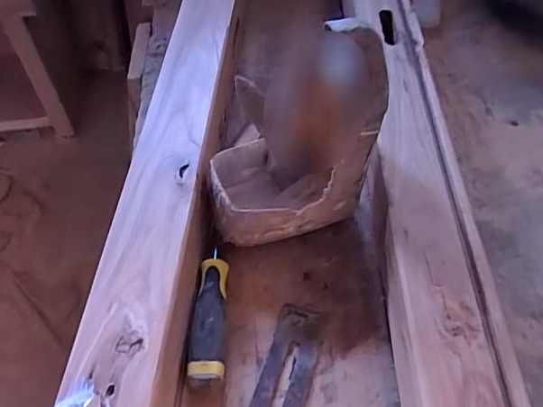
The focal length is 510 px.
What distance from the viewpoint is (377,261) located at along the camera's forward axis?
1.747ft

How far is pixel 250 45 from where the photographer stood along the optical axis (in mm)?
768

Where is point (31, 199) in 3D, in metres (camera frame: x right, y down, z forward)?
(-0.777, -0.013, 1.638)

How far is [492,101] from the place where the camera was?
682 millimetres

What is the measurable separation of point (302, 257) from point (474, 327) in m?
0.20

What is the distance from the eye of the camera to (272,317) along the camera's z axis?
50.2 cm

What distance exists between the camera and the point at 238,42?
732 millimetres

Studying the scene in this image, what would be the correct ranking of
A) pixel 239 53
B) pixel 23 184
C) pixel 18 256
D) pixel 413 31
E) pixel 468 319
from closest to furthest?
pixel 468 319, pixel 413 31, pixel 239 53, pixel 18 256, pixel 23 184

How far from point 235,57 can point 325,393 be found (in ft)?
1.60

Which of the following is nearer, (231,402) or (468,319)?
(468,319)

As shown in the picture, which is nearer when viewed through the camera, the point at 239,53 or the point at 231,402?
the point at 231,402

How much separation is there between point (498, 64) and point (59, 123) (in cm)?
151.9

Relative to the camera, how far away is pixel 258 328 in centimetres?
49.5

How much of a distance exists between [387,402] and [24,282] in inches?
48.62

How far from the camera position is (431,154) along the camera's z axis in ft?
1.62

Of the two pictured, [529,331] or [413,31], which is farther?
[413,31]

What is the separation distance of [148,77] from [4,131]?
1299mm

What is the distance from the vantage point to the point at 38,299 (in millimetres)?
1380

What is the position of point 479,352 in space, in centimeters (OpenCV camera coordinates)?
(15.5, 11.2, 37.9)

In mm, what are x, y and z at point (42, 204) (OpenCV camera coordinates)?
(-732, 4, 1623)

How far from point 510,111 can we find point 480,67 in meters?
0.09

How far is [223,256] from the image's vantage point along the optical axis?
1.761 ft

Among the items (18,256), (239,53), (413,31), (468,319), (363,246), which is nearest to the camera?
(468,319)
